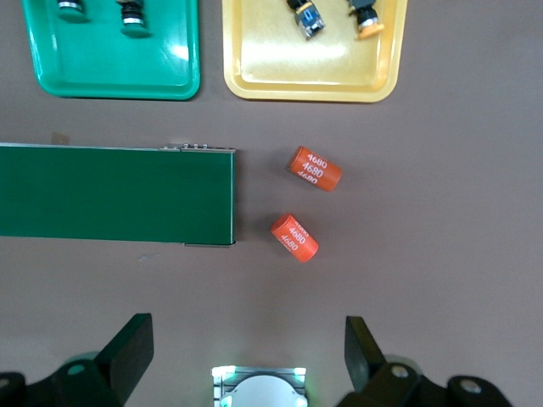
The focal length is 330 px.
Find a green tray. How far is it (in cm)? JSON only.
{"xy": [119, 71], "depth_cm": 52.1}
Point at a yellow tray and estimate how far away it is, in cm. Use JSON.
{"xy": [315, 75], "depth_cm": 52.3}
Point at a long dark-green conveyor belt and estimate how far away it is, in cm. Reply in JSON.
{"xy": [114, 192], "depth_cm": 51.1}
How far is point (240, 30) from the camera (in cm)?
50.3
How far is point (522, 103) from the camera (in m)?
0.534
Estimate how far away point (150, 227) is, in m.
0.526
